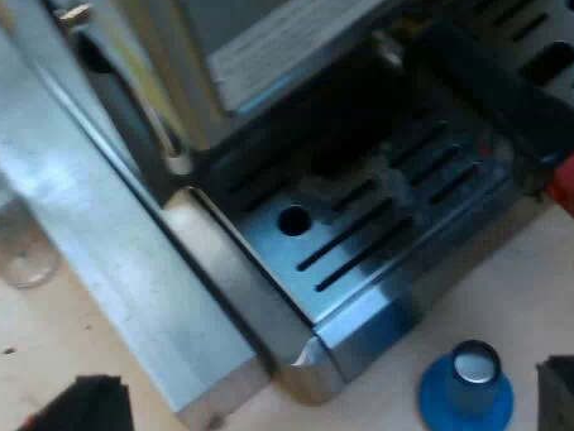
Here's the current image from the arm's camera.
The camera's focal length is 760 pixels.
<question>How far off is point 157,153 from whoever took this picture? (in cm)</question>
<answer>around 40.5 cm</answer>
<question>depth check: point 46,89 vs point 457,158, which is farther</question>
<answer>point 46,89</answer>
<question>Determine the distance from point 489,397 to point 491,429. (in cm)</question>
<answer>around 3.9 cm</answer>
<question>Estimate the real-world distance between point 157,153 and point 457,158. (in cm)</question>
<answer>around 16.2 cm</answer>
